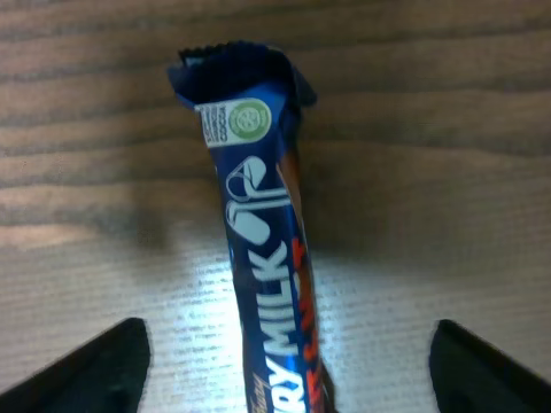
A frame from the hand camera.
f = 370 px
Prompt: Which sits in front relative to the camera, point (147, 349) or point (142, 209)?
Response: Point (147, 349).

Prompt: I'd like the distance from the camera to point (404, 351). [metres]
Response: 0.13 m.

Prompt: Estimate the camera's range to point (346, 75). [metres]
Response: 0.11 m.

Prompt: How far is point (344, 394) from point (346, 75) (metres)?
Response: 0.11 m.

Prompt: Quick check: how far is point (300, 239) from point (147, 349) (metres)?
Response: 0.05 m.

